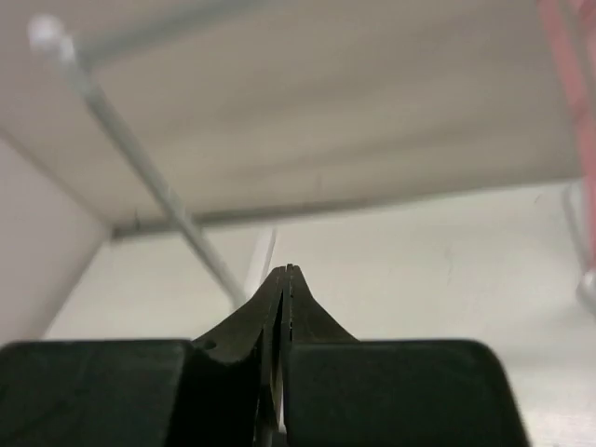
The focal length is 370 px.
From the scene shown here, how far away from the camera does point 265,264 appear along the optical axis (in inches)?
27.34

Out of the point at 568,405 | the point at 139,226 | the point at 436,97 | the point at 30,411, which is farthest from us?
the point at 139,226

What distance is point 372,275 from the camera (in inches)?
24.24

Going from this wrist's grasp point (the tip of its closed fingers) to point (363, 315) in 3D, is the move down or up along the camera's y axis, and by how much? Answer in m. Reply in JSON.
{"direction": "down", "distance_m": 0.119}

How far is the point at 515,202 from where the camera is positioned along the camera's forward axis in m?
0.620

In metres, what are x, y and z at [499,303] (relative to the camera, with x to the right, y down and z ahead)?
(0.281, 0.108, 0.514)

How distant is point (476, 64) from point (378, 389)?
59.7cm

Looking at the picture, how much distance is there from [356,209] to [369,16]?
0.361m

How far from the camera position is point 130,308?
2.482 ft

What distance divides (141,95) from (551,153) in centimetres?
71.1

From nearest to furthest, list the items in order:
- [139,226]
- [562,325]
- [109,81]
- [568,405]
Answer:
[568,405] < [562,325] < [109,81] < [139,226]

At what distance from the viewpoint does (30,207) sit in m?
0.807

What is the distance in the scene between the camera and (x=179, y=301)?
724mm

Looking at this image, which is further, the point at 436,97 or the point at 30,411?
the point at 436,97

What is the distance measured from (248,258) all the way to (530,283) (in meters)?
0.486

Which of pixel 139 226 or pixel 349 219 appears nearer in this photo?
pixel 349 219

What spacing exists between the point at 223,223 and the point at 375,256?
0.374m

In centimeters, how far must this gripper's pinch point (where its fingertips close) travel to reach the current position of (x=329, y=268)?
51.2

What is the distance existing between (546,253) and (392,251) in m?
0.226

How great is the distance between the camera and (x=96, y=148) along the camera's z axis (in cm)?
78.2

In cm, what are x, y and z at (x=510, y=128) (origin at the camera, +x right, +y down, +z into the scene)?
(33.4, -15.6, 57.8)

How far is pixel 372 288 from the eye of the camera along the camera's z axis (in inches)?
23.58

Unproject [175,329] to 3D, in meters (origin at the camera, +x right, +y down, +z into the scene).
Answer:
(-0.230, 0.191, 0.679)

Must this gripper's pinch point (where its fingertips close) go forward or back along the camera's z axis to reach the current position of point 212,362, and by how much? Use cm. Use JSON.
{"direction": "back", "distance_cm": 10.8}

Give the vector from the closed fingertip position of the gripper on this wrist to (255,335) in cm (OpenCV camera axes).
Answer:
(-0.4, 0.4, -7.0)

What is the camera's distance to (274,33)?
535 mm

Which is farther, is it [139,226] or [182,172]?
[139,226]
